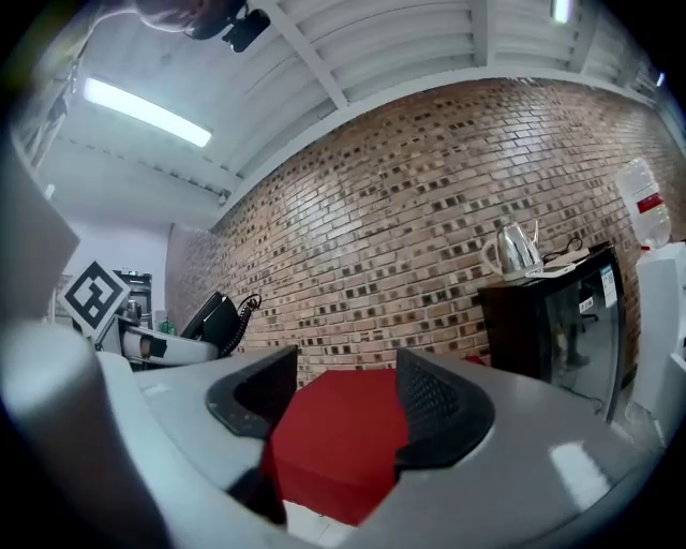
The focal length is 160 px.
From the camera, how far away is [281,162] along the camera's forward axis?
4.213 feet

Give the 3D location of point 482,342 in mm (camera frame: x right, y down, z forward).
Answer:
(610, 312, 557)

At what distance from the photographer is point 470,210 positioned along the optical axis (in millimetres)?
630

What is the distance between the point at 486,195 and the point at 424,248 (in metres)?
0.418

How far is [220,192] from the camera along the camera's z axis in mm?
1773

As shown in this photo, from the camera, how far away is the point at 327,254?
37.45 inches

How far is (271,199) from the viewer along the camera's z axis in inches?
49.67

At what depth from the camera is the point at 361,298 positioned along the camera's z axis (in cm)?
83.3

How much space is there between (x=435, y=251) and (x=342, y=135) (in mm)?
1079

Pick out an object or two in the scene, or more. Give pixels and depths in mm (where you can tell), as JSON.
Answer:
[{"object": "table", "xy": [343, 430]}, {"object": "telephone", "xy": [220, 314], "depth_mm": 177}]

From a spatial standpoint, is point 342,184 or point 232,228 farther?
point 232,228

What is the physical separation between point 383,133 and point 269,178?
1075 mm

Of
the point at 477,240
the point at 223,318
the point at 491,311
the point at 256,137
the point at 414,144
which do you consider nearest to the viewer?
the point at 223,318

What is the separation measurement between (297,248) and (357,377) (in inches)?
33.70

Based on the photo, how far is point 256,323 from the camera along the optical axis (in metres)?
1.200

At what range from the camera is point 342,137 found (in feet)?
3.296

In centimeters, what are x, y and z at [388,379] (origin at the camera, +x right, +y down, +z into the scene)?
(19.2, 47.4, 63.2)
